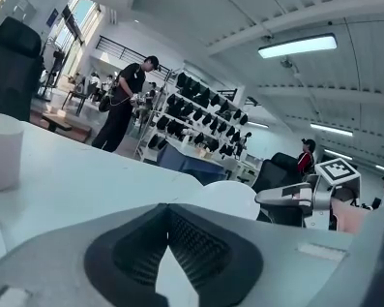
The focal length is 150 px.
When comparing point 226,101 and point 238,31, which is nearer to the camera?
point 238,31

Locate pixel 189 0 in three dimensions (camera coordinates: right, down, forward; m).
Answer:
(0.089, -2.431, 1.627)

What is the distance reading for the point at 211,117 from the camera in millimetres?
2948

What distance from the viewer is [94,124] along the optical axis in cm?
263.0

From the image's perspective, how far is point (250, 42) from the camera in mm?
2215

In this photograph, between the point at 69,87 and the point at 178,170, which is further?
the point at 69,87

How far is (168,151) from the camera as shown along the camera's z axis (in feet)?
6.669

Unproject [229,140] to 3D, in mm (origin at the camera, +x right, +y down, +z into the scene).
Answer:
(899, -310, 3492)

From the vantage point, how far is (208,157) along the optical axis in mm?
2091

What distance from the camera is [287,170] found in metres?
1.700

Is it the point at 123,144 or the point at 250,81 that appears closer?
the point at 123,144

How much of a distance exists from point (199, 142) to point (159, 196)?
261.4cm

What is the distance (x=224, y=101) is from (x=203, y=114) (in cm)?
58.0

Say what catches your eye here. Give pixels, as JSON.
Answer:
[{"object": "large plate", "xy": [231, 199]}]

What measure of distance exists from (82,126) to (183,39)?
2794 millimetres

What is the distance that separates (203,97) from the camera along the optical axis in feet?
9.064

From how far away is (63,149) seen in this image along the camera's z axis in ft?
0.977

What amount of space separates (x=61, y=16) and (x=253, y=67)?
552.2 cm
